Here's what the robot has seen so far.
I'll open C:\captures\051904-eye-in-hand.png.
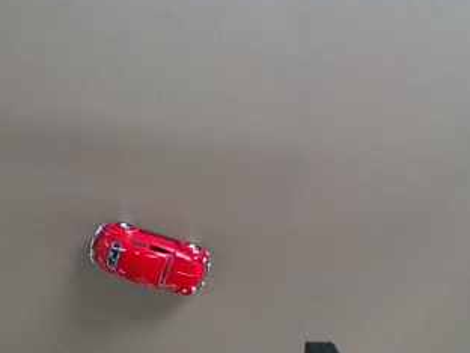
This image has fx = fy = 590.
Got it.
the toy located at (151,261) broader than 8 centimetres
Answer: No.
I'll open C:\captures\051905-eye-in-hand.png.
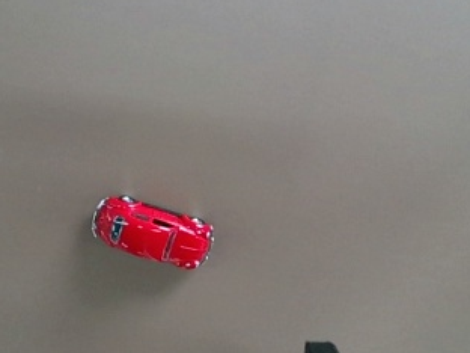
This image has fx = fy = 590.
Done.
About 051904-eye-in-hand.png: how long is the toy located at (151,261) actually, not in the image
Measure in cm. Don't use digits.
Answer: Eleven centimetres.
